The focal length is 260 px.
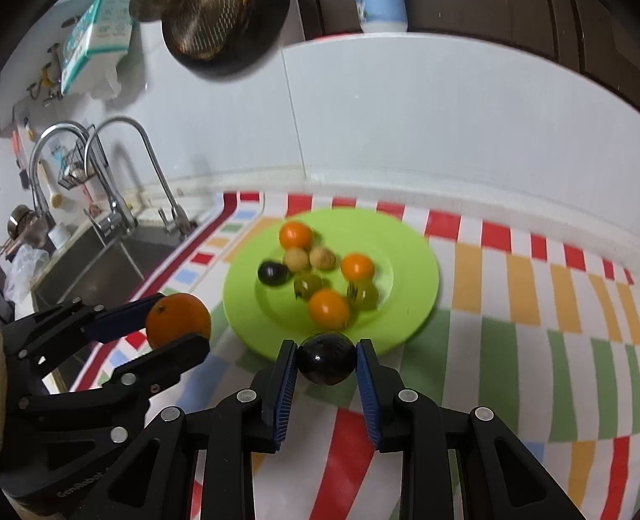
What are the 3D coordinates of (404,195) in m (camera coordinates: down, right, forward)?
(-0.086, 0.110, 0.320)

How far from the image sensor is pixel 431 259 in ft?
0.794

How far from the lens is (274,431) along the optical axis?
6.5 cm

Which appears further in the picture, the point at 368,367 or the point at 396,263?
the point at 396,263

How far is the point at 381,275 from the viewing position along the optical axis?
254 mm

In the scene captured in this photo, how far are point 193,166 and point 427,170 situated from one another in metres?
0.422

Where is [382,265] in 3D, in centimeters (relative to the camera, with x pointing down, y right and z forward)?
(0.5, 6.5, 26.4)

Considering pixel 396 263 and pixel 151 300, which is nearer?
pixel 151 300

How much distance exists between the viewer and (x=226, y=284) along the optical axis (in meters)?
0.260

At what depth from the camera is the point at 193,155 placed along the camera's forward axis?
16.86 inches

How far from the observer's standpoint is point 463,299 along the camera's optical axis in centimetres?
22.1

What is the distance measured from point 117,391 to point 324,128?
344 millimetres

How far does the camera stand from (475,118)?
0.225 metres

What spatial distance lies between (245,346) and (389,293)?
143 mm

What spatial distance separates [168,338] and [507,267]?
0.322m

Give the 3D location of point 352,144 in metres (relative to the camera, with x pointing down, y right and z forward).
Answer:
(-0.154, 0.041, 0.317)

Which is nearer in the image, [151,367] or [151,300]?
[151,367]

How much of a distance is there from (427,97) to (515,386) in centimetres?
30.5

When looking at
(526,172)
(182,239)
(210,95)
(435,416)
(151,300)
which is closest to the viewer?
(435,416)

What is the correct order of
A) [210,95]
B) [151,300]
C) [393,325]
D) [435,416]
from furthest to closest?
[210,95]
[393,325]
[151,300]
[435,416]

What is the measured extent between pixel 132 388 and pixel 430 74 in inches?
13.84

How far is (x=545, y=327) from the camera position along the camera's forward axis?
17.4cm

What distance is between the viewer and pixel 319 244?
307mm
